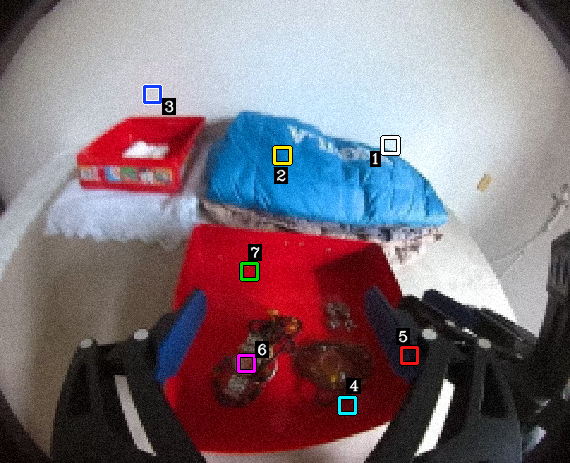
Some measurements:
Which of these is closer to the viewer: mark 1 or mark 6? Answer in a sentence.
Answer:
It's mark 6.
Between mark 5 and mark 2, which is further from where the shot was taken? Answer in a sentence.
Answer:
I think mark 2.
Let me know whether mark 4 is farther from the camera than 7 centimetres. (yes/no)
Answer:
yes
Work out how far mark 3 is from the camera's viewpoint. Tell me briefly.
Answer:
38.4 centimetres or so.
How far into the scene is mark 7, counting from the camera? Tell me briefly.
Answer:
29.1 centimetres from the camera.
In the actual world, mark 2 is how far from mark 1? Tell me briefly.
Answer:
Just about 42.0 centimetres.
